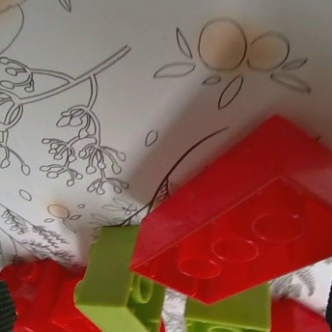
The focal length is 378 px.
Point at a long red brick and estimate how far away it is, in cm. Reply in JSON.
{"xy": [256, 210], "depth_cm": 8.7}
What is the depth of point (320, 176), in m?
0.085
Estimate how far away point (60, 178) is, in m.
0.129
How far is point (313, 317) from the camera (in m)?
0.163
